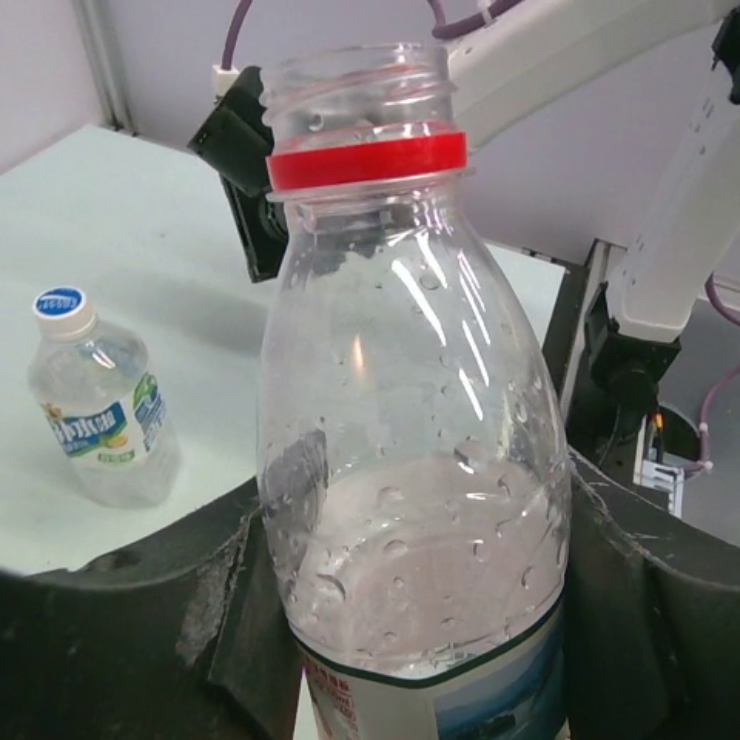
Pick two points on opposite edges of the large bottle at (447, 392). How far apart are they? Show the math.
True span ~ 4.8 cm
Edges: (261, 392), (554, 392)
Apparent span = 554 - 261 = 293 px
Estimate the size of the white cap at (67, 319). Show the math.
True span ~ 3.2 cm
Edges: (55, 288), (74, 337)
Apparent span = sqrt((74 - 55)**2 + (337 - 288)**2) = 53 px
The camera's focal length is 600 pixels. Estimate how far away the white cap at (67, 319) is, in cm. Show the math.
Depth = focal length * true span / apparent span = 600 * 3.2 / 53 = 36.2 cm
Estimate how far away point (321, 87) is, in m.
0.083
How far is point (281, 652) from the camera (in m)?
0.101
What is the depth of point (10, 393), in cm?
53.4
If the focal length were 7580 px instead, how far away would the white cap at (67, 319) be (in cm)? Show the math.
Depth = focal length * true span / apparent span = 7580 * 3.2 / 53 = 457.7 cm
